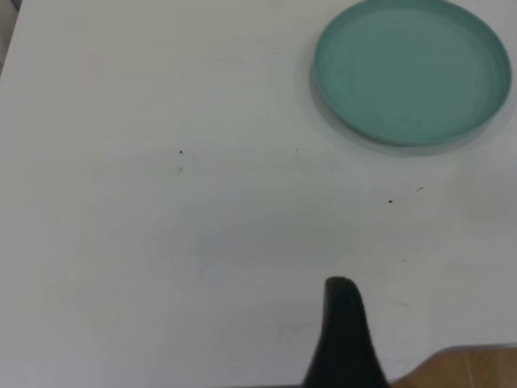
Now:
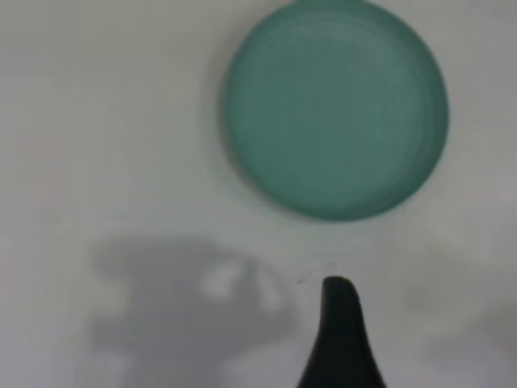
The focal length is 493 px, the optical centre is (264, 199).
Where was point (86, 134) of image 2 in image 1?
[210, 99]
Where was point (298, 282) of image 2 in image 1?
[389, 203]
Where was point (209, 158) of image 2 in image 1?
[305, 111]
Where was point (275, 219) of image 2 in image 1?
[364, 153]
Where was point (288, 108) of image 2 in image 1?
[370, 74]
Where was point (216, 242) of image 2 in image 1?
[312, 172]
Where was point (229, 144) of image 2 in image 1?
[321, 101]
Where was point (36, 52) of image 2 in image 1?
[177, 50]
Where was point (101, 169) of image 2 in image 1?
[220, 121]
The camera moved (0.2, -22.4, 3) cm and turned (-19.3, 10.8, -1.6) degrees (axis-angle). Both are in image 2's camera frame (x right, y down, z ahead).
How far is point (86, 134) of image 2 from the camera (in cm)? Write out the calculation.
Match in image 1: (210, 99)
Lens distortion: small
Without the rotation = (210, 99) rotated by (19.3, -10.8, 1.6) degrees = (103, -108)
Disparity in y = -108 - 134 = -242 px
Pixels from centre = -108 - 199 = -307 px
Depth = (focal length · move down - pixels from centre · move ahead) / disparity = (493 · (-22.4) - (-307) · 3) / (-242) = (-11043.2 - (-921)) / (-242) = -10122.2 / (-242) = 41.8 cm
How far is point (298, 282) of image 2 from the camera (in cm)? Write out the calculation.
Match in image 1: (389, 203)
Lens distortion: small
Without the rotation = (389, 203) rotated by (19.3, -10.8, 1.6) degrees = (299, 35)
Disparity in y = 35 - 282 = -247 px
Pixels from centre = 35 - 199 = -164 px
Depth = (focal length · move down - pixels from centre · move ahead) / disparity = (493 · (-22.4) - (-164) · 3) / (-247) = (-11043.2 - (-492)) / (-247) = -10551.2 / (-247) = 42.7 cm
